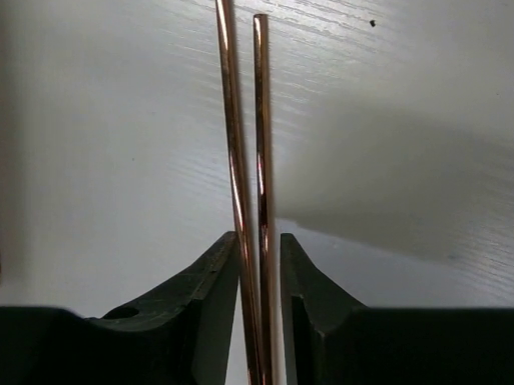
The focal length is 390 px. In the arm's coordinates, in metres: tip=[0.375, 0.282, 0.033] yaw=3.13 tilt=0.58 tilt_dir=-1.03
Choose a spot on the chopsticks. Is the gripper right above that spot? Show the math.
Chopsticks: pixel (234, 134)
Going straight down, the gripper lands at: (271, 224)
Error right in the picture ≈ -0.014 m
Error up in the picture ≈ 0.037 m
Picture right, in the arm's axes = (cos(yaw), sin(yaw)) = (cos(3.13), sin(3.13)) = (-1.000, 0.012)
Picture up, in the arm's axes = (-sin(yaw), cos(yaw)) = (-0.012, -1.000)
Move = error right · picture right + error up · picture up = -0.014 · (-1.000, 0.012) + 0.037 · (-0.012, -1.000) = (0.014, -0.037) m
Target = tip + move = (0.375, 0.282) + (0.014, -0.037) = (0.389, 0.245) m
Distance to move = √(0.014² + (-0.037)²) = 0.040 m
Lined up (within 0.02 m)? 0.040 ≥ 0.02, so no
